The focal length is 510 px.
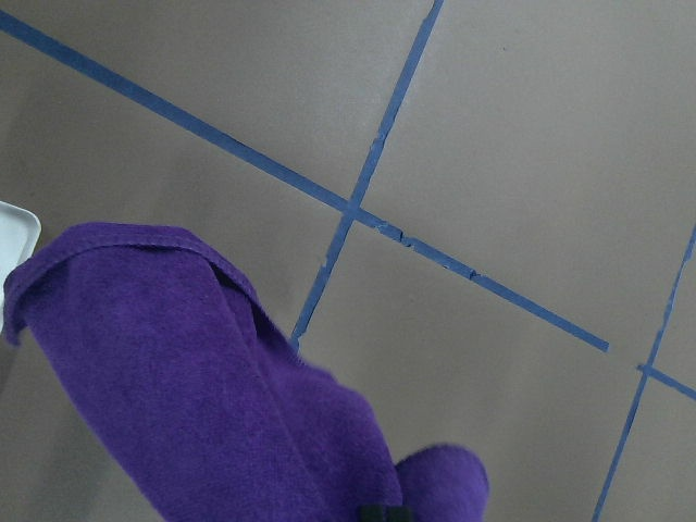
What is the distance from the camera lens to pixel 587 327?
506mm

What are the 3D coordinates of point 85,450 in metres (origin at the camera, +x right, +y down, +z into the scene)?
(-0.166, 0.118, 0.318)

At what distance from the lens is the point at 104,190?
1.019ft

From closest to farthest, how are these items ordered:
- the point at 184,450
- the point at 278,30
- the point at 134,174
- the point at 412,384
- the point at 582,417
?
the point at 184,450 < the point at 134,174 < the point at 278,30 < the point at 412,384 < the point at 582,417

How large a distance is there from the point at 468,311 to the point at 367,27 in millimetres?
243

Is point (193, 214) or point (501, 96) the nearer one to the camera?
point (193, 214)

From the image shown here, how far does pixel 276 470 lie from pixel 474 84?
35.9 cm

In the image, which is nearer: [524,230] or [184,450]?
[184,450]

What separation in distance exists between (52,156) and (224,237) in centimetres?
11.1

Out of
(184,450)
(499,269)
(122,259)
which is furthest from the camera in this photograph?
(499,269)

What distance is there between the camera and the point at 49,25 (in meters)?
0.291

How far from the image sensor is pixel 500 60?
1.419 feet

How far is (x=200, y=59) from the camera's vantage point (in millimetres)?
328

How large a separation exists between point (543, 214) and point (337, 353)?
9.21 inches

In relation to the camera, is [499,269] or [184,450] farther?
[499,269]

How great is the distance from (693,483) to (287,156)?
630mm

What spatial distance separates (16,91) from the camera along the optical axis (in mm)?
287

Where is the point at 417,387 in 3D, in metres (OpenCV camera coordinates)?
(0.057, 0.103, 0.423)

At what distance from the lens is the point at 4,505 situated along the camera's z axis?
0.301 metres

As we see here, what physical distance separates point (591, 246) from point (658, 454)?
0.272 meters

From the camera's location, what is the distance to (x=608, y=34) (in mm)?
485

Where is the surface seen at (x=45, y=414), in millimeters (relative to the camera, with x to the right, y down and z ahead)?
(-185, 92, 307)

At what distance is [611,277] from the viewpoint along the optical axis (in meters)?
0.516
